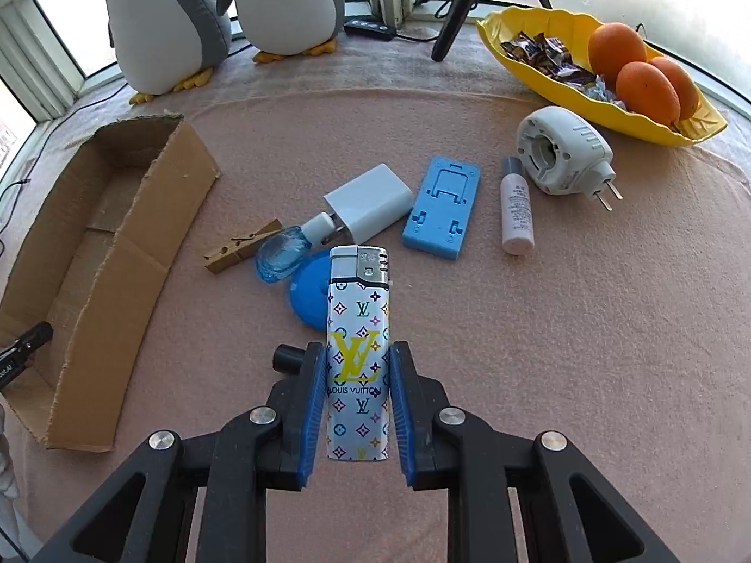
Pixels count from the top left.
If the wooden clothespin gets towed away from the middle of the image, which side goes first, right or left?
left
If I tell someone standing where the camera is to look right of the patterned lighter to find the wooden clothespin, is that correct advice?
no
If the small blue bottle located at (280, 254) were put where the patterned lighter is and the patterned lighter where the small blue bottle located at (280, 254) is, would the patterned lighter be moving toward the camera?
no
Starting at the camera, which would the arm touch after the longer straight move, the patterned lighter or the small blue bottle located at (280, 254)?
the small blue bottle
